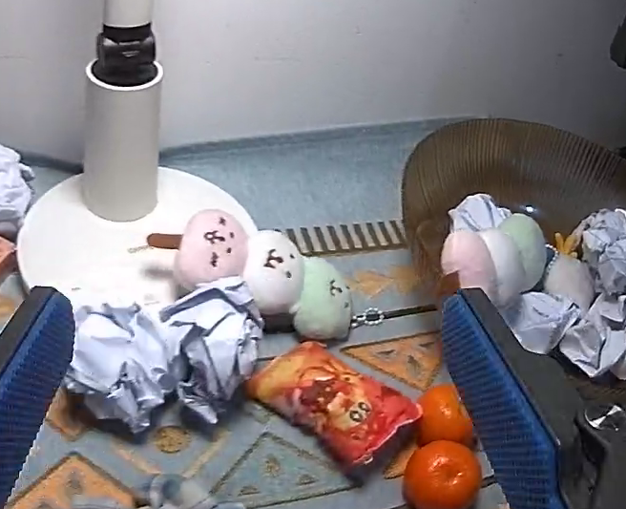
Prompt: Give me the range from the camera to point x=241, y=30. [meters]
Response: 0.389 meters

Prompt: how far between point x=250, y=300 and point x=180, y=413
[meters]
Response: 0.074 meters

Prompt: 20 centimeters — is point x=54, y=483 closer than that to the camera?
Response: no

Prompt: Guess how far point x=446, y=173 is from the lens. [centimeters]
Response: 44.7 centimeters

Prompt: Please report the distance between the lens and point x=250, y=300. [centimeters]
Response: 29.9 centimeters

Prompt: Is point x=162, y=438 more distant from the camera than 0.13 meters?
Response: yes

